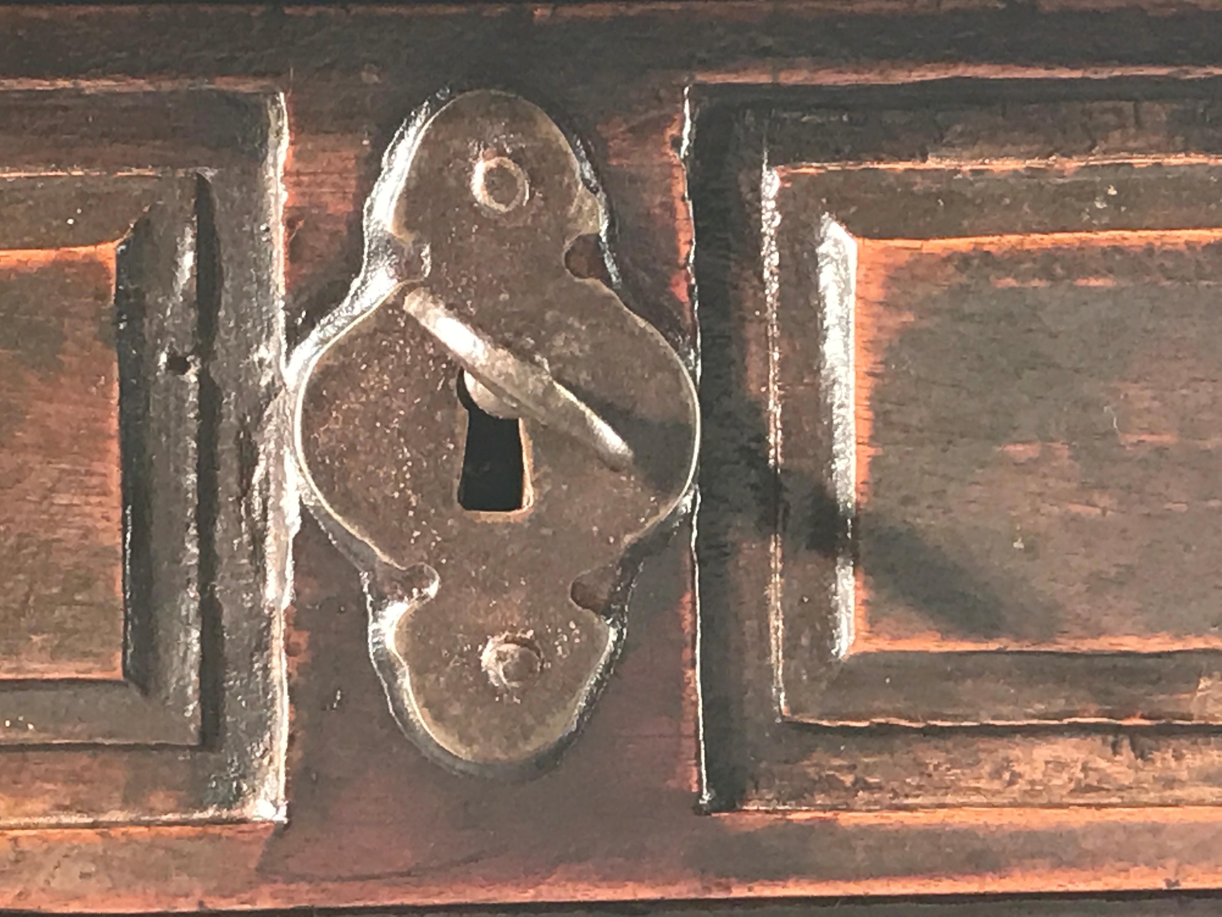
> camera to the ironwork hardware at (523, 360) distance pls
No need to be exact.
7 inches.
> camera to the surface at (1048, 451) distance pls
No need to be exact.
8 inches.
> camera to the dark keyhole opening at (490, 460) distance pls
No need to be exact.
8 inches.
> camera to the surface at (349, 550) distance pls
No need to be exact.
8 inches.
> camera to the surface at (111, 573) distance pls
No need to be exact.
8 inches.
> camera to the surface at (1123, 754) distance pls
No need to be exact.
8 inches.
